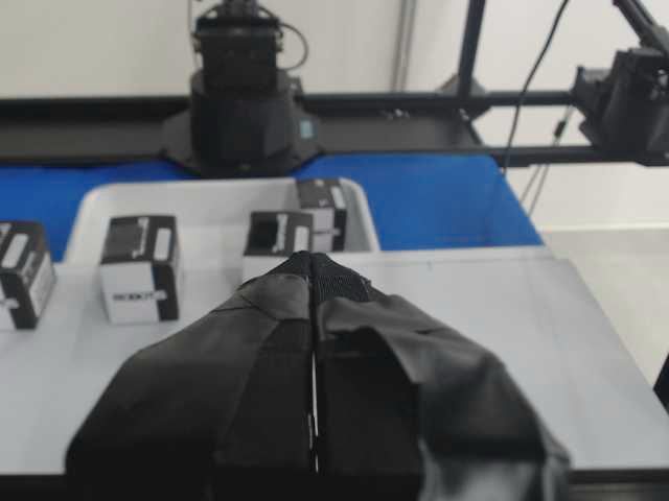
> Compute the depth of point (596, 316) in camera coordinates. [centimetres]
49.5 centimetres
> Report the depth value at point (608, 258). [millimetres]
2103 millimetres
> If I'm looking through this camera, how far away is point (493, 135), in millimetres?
1884 millimetres
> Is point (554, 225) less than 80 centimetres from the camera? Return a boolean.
False
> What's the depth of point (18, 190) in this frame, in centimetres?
74.2 centimetres
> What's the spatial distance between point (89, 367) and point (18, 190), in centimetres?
38.0 centimetres
